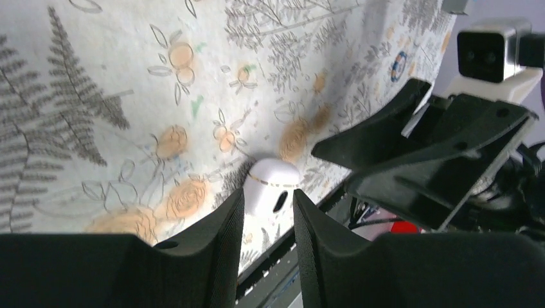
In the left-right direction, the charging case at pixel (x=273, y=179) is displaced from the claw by 2 mm to the right.
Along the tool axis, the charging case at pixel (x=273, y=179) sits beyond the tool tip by 31 mm.
